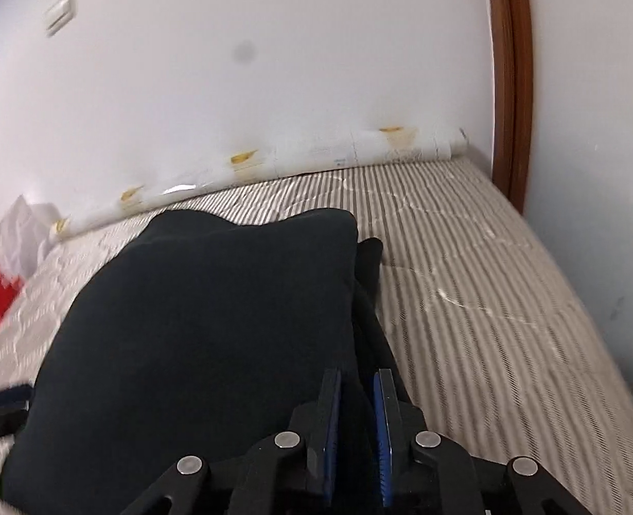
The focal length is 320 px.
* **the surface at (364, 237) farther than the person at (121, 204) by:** Person not found.
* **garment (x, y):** (206, 338)
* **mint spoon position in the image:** Not in the image.
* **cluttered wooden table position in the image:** Cluttered wooden table not found.
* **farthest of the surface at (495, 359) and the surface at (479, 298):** The surface at (479, 298).
